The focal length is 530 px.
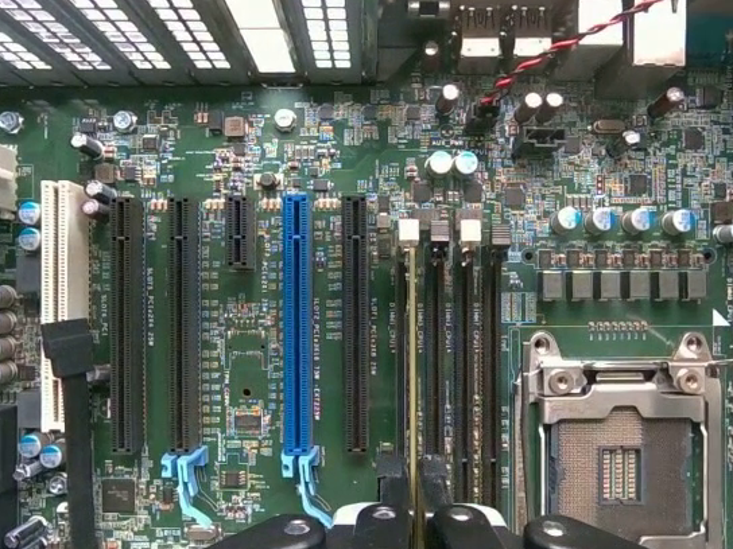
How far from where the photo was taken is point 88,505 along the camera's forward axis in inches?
7.25

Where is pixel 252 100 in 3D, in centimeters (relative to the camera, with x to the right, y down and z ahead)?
(-4.2, -6.4, 19.7)

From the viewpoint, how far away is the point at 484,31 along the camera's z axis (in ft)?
0.593

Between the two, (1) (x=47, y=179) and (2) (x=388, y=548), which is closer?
(2) (x=388, y=548)

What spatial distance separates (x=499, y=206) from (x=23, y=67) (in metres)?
0.171

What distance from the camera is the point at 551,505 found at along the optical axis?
0.608 feet

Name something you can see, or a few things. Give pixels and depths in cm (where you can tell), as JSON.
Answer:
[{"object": "processor socket", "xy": [620, 462], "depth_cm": 18.7}, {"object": "ram", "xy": [412, 369]}, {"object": "motherboard", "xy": [256, 128], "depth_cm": 19.6}]

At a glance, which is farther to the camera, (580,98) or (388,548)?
(580,98)

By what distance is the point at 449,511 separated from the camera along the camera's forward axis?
110 mm

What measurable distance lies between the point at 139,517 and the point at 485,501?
0.126 m

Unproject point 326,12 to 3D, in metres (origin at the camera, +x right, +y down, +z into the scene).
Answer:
(-0.011, -0.073, 0.150)

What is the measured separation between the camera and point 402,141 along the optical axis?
195 millimetres

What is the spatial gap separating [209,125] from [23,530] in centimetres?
15.8

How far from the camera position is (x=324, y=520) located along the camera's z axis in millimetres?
173

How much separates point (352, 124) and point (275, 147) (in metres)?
0.029

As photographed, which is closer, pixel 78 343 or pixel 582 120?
pixel 78 343

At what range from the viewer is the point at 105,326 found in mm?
194

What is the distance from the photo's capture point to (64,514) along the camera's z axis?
0.191 metres
